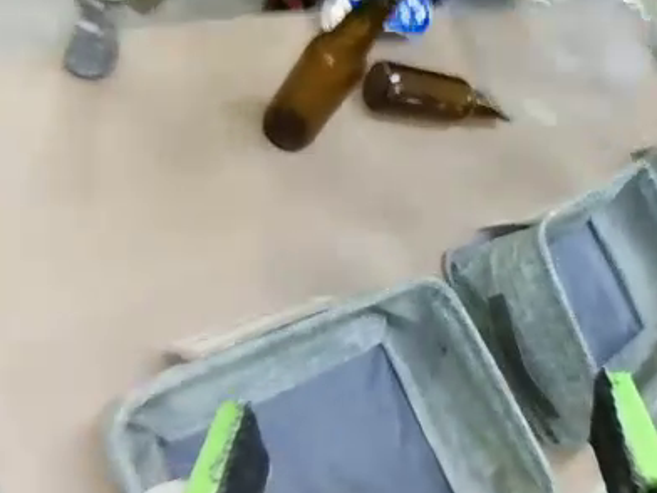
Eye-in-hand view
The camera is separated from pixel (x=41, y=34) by 146.8 centimetres.
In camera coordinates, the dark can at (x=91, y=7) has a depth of 41.5 centimetres.
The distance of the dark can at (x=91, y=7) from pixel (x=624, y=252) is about 63.6 centimetres.
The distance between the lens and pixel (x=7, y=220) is 41.0 centimetres.
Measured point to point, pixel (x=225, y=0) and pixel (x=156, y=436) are 170.3 centimetres apart.
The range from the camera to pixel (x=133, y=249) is 44.9 centimetres.
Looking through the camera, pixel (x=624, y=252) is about 68.4 centimetres away.
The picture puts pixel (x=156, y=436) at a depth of 38.8 centimetres.
